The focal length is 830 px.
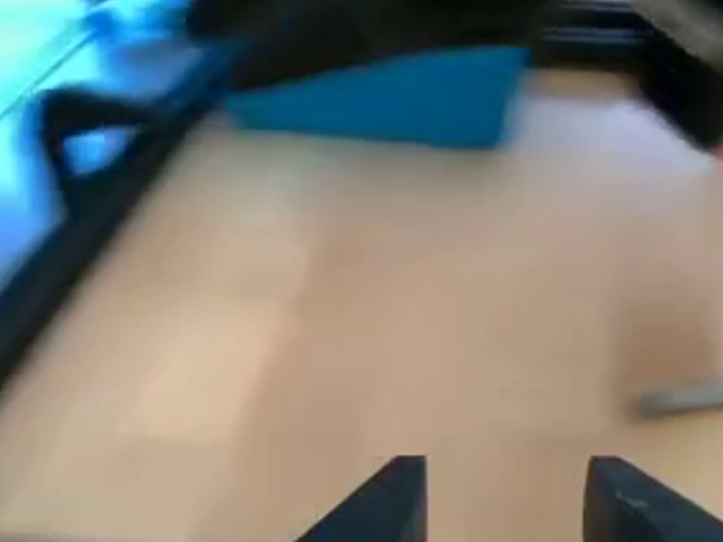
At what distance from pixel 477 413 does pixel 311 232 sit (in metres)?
0.143

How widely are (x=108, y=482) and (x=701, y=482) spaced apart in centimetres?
21.6

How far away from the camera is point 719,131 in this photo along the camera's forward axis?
18.6 centimetres

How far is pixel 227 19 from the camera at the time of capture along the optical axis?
20.3 cm

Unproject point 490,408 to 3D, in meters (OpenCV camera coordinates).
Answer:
(0.051, 0.054, 0.320)

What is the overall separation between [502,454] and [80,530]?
15.2cm

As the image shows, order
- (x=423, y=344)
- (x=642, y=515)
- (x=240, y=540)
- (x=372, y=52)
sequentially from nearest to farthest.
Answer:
(x=642, y=515) → (x=372, y=52) → (x=240, y=540) → (x=423, y=344)

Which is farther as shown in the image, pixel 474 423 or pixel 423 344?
pixel 423 344

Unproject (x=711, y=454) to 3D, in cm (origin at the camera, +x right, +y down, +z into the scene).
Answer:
(13.2, 6.9, 29.5)

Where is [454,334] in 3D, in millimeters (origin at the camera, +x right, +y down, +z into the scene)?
(41, 28, 355)

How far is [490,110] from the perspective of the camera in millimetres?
453

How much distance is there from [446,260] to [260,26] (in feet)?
0.678

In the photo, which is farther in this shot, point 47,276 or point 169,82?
point 169,82

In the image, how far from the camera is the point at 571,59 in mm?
544

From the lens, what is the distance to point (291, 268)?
39.8 cm

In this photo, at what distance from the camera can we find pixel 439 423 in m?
0.315

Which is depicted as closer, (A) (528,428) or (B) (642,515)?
(B) (642,515)

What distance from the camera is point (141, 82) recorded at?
1.654 ft

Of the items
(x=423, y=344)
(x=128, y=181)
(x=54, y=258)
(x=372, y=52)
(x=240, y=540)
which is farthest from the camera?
(x=128, y=181)

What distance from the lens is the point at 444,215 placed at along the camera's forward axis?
42.7 cm

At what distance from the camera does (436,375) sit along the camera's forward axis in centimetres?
33.7

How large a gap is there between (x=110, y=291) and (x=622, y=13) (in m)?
0.384

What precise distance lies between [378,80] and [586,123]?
0.131 m
